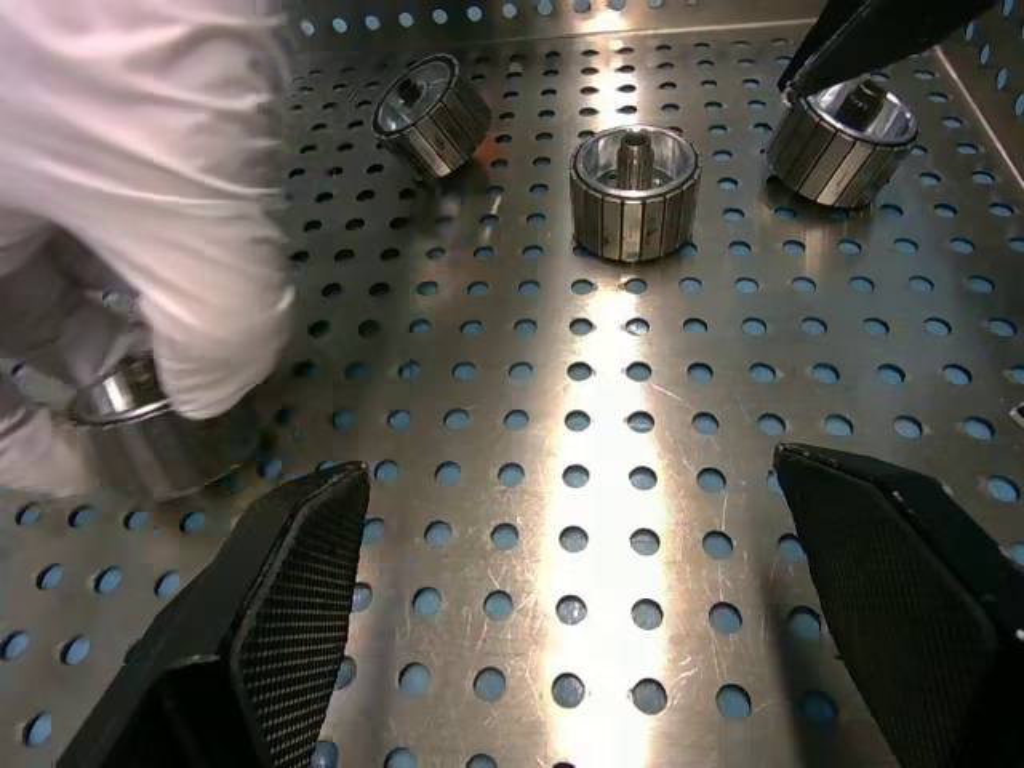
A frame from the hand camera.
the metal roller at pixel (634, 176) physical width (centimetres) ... 4
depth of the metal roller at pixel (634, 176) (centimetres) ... 19
